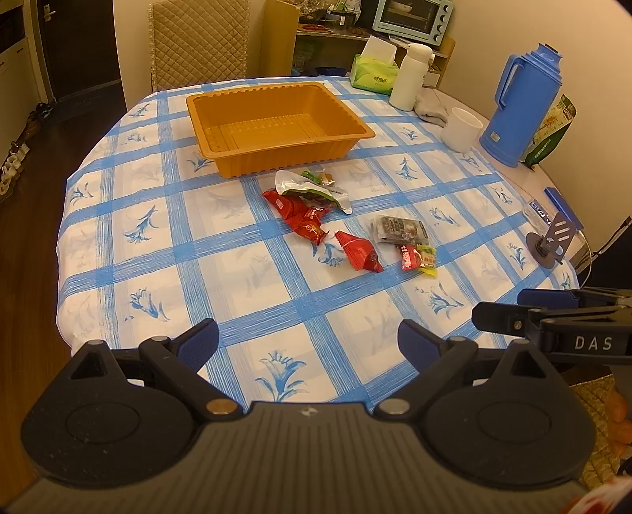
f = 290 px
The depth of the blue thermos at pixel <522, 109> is 528mm.
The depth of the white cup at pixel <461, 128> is 553mm.
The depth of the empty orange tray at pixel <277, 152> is 412mm.
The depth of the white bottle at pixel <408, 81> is 622mm.
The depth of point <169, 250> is 341mm.
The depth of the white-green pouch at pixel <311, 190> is 384mm.
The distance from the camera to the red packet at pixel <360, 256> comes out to 330mm.
